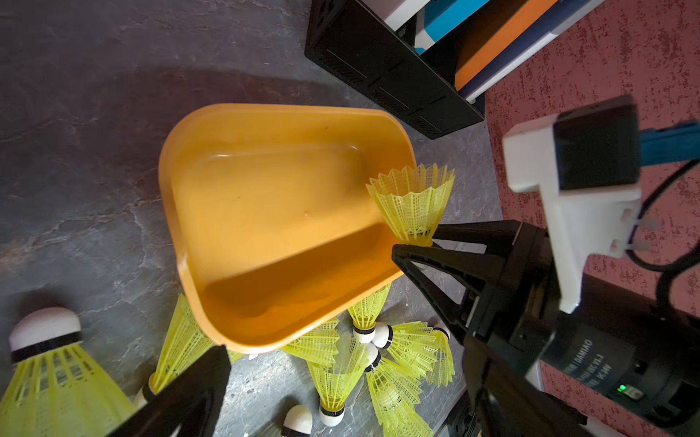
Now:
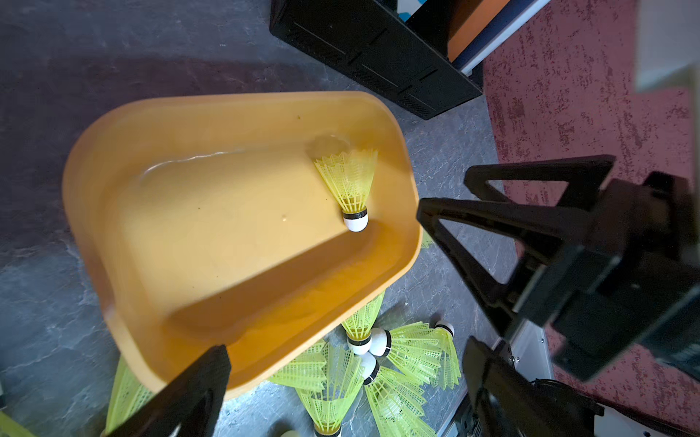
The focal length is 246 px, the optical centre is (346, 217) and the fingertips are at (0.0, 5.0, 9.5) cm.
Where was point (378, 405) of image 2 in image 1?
[378, 391]
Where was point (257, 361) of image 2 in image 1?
[279, 330]
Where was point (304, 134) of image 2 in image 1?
[329, 142]
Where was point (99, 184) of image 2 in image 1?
[178, 165]
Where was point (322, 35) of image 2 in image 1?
[348, 60]
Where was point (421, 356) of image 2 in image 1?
[419, 350]
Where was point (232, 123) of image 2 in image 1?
[275, 128]
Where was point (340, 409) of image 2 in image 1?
[347, 385]
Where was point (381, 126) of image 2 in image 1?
[393, 141]
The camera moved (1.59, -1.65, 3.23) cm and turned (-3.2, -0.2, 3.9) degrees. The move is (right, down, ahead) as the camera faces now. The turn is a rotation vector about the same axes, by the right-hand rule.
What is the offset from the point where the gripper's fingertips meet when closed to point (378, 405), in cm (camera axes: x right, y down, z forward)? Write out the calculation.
In image 1: (378, 391)
Lens distortion: small
Without the rotation = (378, 391) rotated by (3.2, 0.2, -3.9) degrees = (389, 369)
Disparity in y = 369 − 405 = -36 px
Pixels from centre = 369 − 217 = 152 px
Depth = (focal length × move down − pixels from centre × move ahead) / disparity = (246 × (-1.65) − 152 × 3.23) / (-36) = (-405.9 − 490.96) / (-36) = -896.86 / (-36) = 24.9 cm
Right of the camera ≈ 3.2 cm
Down from the camera ≈ 17.9 cm
Offset = (right, down, depth) − fingertips = (3.2, 17.9, 24.9) − (0.0, 5.0, 9.5) = (3.2, 12.9, 15.4) cm
Between the fingers? no
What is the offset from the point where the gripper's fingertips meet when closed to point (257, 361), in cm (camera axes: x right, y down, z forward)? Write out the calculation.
In image 1: (279, 330)
Lens distortion: small
Without the rotation = (279, 330) rotated by (3.2, 0.2, -3.9) degrees = (289, 318)
Disparity in y = 318 − 361 = -43 px
Pixels from centre = 318 − 217 = 101 px
Depth = (focal length × move down − pixels from centre × move ahead) / disparity = (246 × (-1.65) − 101 × 3.23) / (-43) = (-405.9 − 326.23) / (-43) = -732.13 / (-43) = 17.0 cm
Right of the camera ≈ -6.1 cm
Down from the camera ≈ 9.4 cm
Offset = (right, down, depth) − fingertips = (-6.1, 9.4, 17.0) − (0.0, 5.0, 9.5) = (-6.1, 4.4, 7.5) cm
Between the fingers? no
